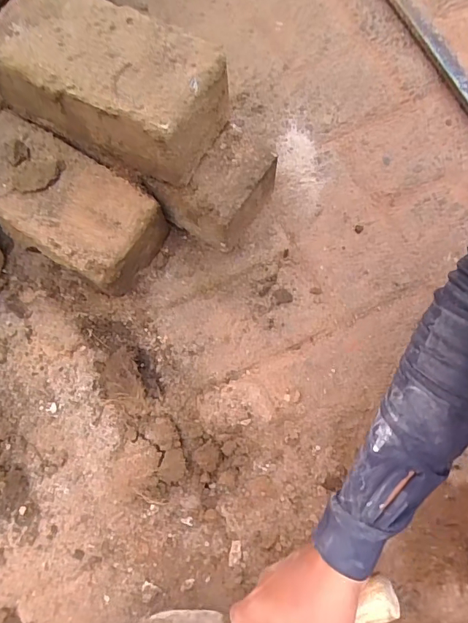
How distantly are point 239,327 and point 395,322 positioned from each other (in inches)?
6.90

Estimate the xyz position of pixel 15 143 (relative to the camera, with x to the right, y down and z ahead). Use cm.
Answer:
(-22.4, -17.2, 46.4)

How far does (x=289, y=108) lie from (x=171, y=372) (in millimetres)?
366

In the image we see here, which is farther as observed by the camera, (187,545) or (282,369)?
(282,369)

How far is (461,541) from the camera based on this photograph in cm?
43.1

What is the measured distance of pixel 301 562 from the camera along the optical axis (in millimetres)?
316

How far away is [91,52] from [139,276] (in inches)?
8.49

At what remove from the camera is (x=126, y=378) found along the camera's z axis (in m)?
0.456

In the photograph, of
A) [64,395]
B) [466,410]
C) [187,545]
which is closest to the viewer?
[466,410]

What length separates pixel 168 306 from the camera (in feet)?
1.667

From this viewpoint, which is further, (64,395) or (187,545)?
(64,395)

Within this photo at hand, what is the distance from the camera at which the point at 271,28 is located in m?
0.618

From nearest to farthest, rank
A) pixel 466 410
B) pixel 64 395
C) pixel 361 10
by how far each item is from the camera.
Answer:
pixel 466 410
pixel 64 395
pixel 361 10

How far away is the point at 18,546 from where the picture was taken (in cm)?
43.7

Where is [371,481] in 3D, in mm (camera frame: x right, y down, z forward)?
(96, 118, 302)

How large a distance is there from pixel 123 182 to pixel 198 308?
6.11 inches

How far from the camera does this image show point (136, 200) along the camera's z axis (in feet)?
1.476

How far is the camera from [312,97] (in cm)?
58.0

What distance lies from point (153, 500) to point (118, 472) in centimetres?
4.5

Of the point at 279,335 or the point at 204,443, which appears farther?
the point at 279,335

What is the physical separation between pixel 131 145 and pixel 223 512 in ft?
1.206

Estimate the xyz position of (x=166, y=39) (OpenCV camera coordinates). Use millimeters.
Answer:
(-60, -238, 401)

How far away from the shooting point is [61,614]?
41.9cm
